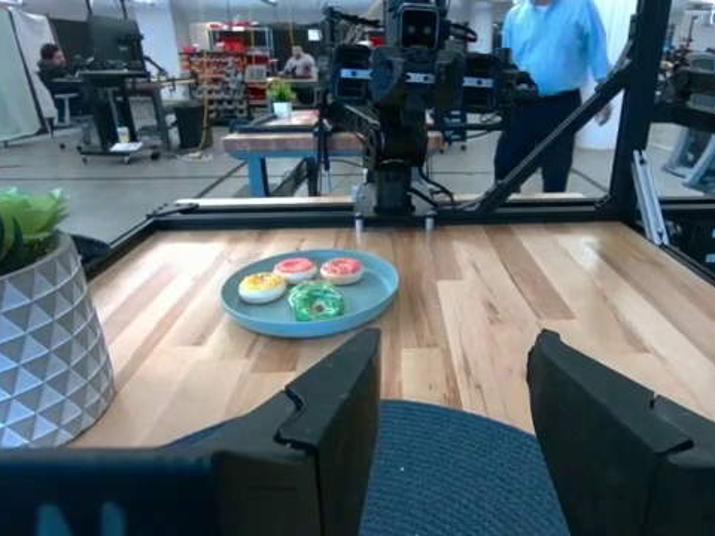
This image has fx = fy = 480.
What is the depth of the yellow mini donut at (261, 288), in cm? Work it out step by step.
Real span ≈ 4.9 cm
Edge pixels: (239, 288), (285, 288)
Span in the image = 285 − 239 = 46 px
Distance from the camera = focal length × real span ÷ span in the image = 480 × 4.9 ÷ 46 = 51.1 cm
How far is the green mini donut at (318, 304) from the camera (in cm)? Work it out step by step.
Real span ≈ 5.3 cm
Edge pixels: (290, 302), (341, 297)
Span in the image = √((341 − 290)² + (302 − 297)²) = 51 px
Distance from the camera = focal length × real span ÷ span in the image = 480 × 5.3 ÷ 51 = 49.9 cm
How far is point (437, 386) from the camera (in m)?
0.388
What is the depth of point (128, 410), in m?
0.359
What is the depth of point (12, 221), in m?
0.288
